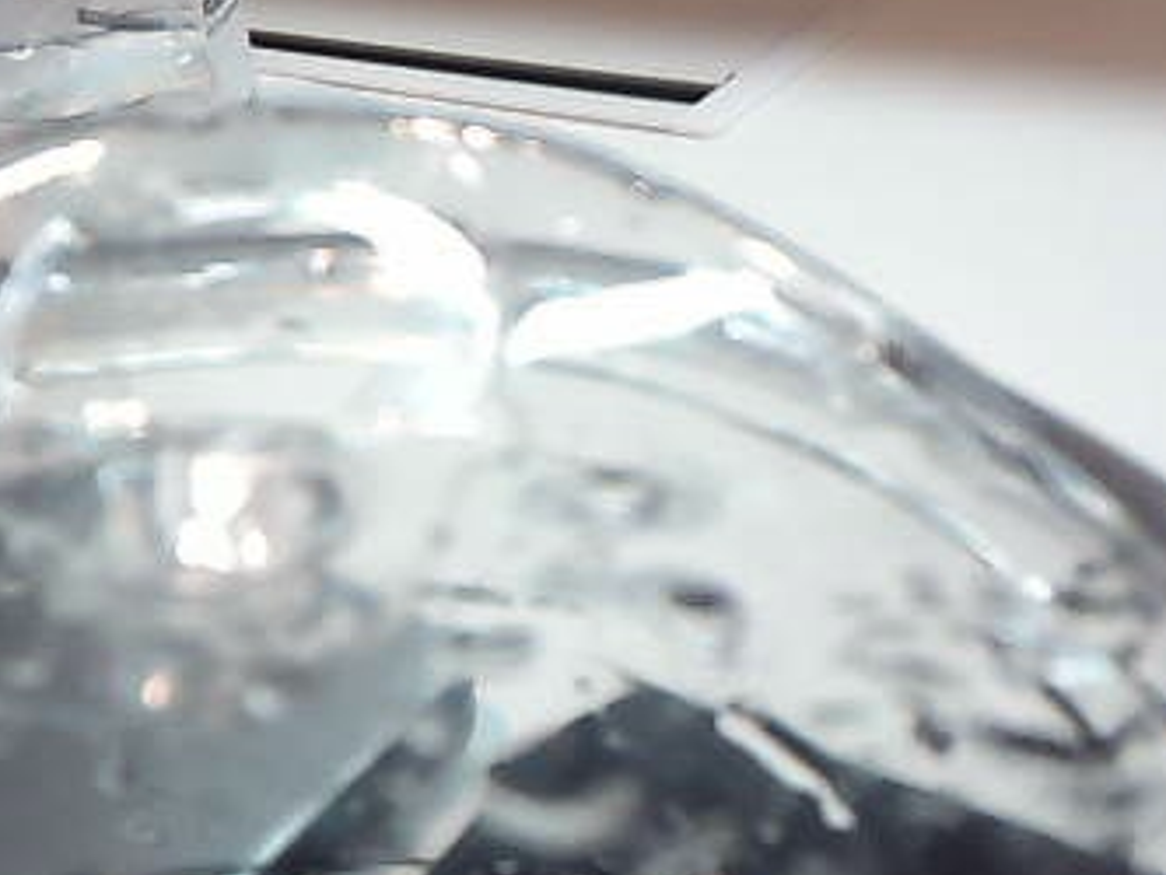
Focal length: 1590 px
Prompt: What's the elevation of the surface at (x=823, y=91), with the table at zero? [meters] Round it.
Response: 0.00

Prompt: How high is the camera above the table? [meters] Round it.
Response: 0.17

